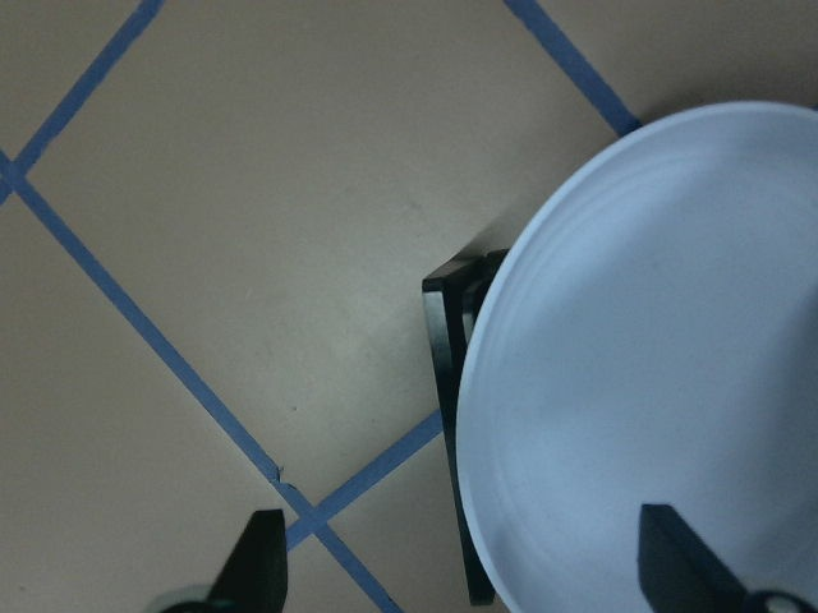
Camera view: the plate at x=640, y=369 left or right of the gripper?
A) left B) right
B
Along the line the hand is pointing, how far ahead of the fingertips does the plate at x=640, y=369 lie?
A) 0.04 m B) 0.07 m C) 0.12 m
B
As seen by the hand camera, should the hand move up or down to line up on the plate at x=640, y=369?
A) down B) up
B
